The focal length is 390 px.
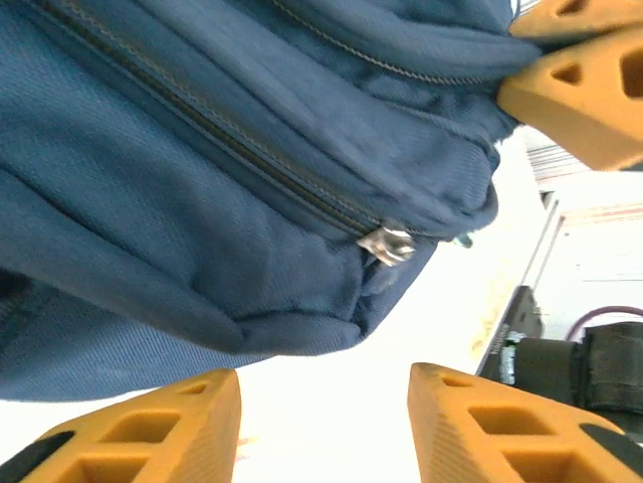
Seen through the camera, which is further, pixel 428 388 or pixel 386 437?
pixel 386 437

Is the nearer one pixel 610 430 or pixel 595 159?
pixel 610 430

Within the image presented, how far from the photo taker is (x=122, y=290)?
7.8cm

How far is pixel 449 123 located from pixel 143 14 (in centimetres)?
6.7

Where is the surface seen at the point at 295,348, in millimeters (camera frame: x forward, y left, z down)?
(100, 5, 28)

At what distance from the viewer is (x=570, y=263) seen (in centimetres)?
61.1

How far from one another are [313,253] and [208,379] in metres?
0.036

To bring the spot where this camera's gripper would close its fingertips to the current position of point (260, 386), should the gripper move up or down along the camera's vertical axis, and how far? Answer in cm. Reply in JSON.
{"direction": "down", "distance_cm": 4.2}

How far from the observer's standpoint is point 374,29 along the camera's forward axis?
7.5cm

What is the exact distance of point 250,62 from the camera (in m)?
0.069

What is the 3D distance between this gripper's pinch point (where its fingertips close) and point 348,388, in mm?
164

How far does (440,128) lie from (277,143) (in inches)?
1.62

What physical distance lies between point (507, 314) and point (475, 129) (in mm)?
374

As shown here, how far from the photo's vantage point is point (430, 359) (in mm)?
311

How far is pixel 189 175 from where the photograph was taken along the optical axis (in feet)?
0.258

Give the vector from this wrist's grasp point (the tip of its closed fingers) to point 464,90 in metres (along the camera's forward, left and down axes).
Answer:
(0.000, -0.035, -0.070)

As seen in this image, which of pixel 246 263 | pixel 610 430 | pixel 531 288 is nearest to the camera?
pixel 610 430

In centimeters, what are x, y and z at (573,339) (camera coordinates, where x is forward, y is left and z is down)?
(41.5, -27.4, 10.8)

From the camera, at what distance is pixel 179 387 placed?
0.080 meters

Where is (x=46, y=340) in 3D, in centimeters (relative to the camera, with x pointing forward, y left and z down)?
(9.9, 6.9, 2.6)

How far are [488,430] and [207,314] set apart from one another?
61 millimetres

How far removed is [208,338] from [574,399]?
361 millimetres

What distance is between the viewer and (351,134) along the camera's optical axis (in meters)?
0.077

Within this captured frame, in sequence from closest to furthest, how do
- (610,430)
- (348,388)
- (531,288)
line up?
(610,430), (348,388), (531,288)

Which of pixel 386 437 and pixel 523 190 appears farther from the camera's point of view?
pixel 523 190

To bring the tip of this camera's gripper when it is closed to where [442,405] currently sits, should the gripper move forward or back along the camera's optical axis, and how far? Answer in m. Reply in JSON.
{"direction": "back", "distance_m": 0.023}

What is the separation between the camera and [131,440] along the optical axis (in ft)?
0.237
